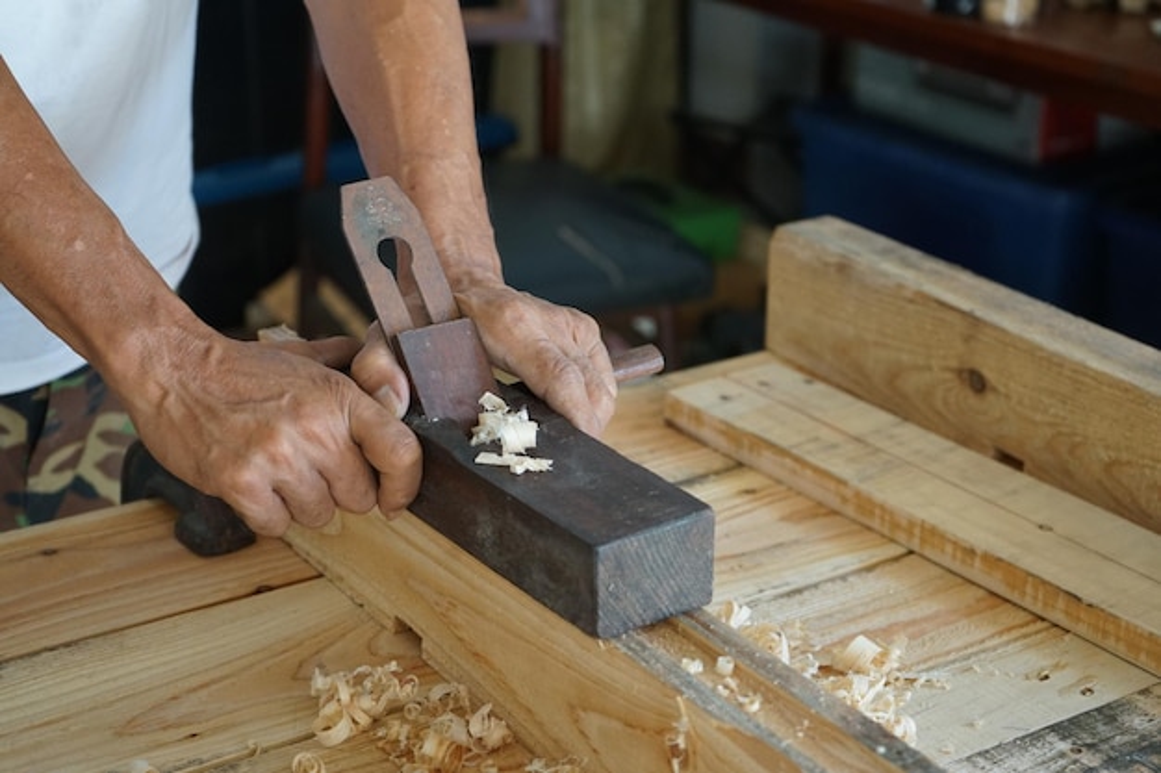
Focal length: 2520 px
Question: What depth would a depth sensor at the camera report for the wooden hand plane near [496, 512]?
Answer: approximately 1.31 m

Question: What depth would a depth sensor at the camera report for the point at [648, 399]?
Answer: approximately 1.73 m

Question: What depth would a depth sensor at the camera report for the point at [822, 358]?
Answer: approximately 1.72 m

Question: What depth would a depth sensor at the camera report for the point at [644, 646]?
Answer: approximately 1.28 m

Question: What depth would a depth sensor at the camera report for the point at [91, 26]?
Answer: approximately 1.65 m

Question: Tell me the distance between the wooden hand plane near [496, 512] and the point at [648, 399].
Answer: approximately 0.43 m

